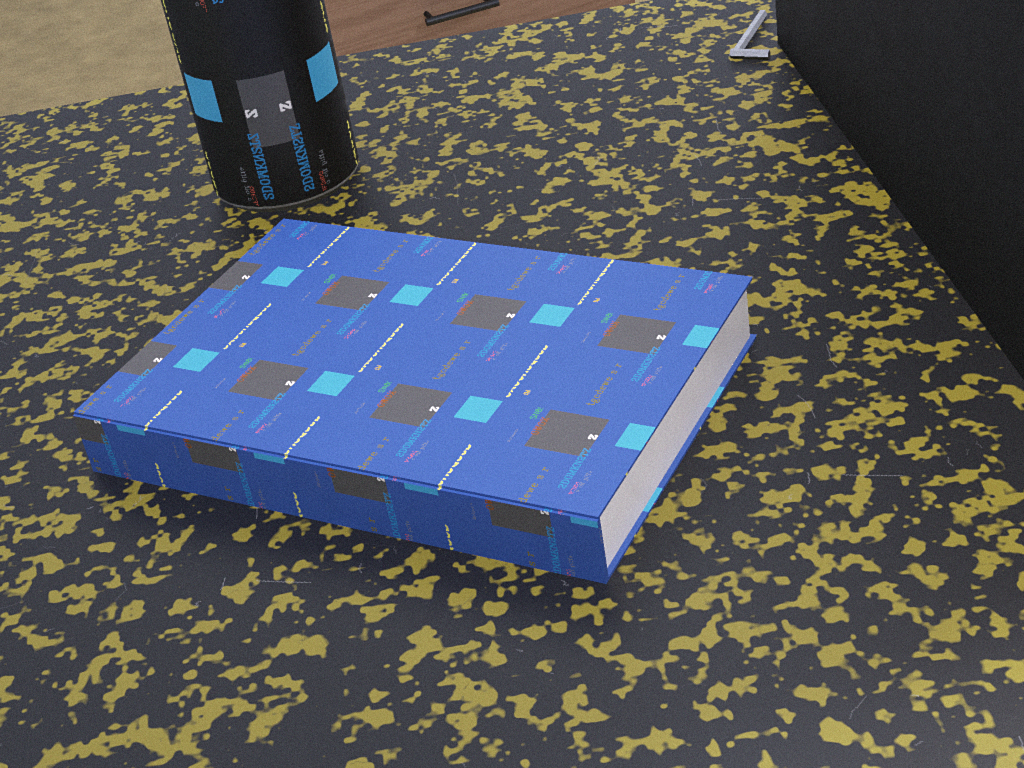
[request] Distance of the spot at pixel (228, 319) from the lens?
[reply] 0.588 m
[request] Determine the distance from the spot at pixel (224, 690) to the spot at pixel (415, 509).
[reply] 0.080 m
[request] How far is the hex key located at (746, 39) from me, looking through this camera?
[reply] 0.774 m
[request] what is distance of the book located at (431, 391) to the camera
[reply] 0.532 m
